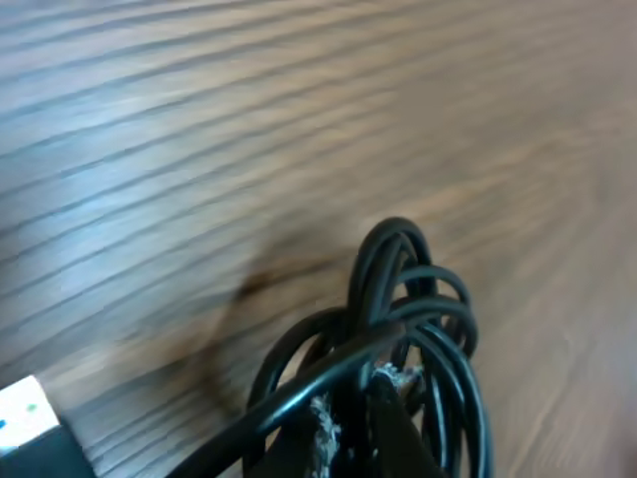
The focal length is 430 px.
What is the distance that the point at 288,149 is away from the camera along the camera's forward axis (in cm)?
14.5

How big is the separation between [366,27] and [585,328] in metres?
0.265

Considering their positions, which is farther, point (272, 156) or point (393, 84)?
point (393, 84)

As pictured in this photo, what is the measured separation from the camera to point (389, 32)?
17.3 cm

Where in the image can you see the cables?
[414,308]

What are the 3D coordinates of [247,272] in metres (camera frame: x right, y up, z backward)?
(-0.022, -0.011, -0.136)

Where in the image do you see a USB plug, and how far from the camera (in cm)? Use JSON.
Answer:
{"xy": [15, 414], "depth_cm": 10.2}

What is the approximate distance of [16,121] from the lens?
10.3 cm

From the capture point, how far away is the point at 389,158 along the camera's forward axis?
17.3cm

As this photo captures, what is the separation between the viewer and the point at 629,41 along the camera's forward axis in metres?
0.350

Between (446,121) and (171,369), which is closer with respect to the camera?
(171,369)

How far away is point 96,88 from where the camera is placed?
11.2cm

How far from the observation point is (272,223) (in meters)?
0.141

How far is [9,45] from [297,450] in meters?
0.105

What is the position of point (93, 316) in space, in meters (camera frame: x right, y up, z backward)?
(-0.055, -0.019, -0.112)

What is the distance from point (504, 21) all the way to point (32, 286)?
0.244m

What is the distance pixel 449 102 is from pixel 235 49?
0.107 metres

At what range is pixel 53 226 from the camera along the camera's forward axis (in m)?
0.107
